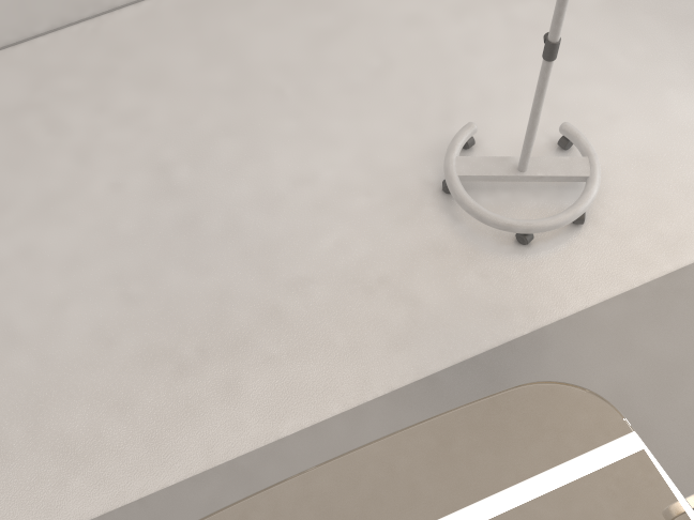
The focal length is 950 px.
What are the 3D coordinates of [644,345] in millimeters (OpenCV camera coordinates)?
(968, 279, 3166)

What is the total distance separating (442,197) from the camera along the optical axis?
11.5 feet

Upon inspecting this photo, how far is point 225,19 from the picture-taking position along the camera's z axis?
400 cm

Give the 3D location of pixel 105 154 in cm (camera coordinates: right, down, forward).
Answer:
(-93, -41, 363)

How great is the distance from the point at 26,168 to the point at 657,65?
8.14ft

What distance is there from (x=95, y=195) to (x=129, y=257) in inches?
12.6

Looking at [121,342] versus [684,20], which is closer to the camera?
[121,342]

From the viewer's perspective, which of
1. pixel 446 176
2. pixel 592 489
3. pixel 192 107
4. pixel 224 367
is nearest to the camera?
pixel 592 489

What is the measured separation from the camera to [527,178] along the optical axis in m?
3.42

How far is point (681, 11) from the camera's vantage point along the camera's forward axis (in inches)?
156

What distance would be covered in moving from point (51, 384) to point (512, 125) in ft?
6.37

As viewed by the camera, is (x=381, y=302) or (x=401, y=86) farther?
(x=401, y=86)

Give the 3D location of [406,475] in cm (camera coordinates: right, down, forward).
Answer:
(14, 50, 219)

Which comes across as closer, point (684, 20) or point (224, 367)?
point (224, 367)

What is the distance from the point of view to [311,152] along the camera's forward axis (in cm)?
362

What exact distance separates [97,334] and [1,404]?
39 centimetres

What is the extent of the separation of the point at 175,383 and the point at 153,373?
0.08m

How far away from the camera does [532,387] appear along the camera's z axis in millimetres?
2306

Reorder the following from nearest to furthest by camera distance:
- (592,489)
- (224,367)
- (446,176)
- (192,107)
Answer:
(592,489), (224,367), (446,176), (192,107)

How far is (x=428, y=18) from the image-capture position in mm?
3977

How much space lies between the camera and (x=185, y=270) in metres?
3.35

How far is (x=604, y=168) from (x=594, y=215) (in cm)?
22

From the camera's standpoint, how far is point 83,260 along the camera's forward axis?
3374 mm
